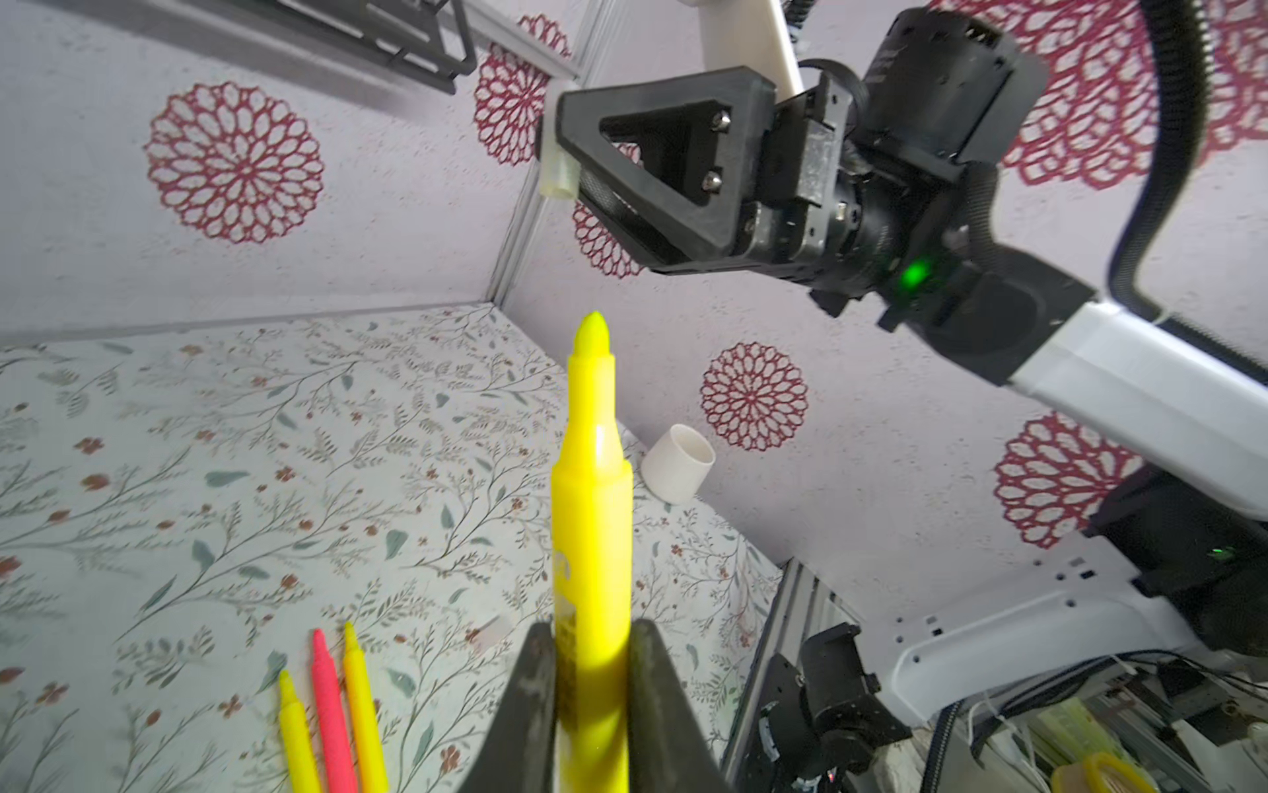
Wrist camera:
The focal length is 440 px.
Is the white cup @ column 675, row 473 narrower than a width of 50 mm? no
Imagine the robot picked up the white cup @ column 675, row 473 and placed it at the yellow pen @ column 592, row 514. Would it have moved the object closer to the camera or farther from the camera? closer
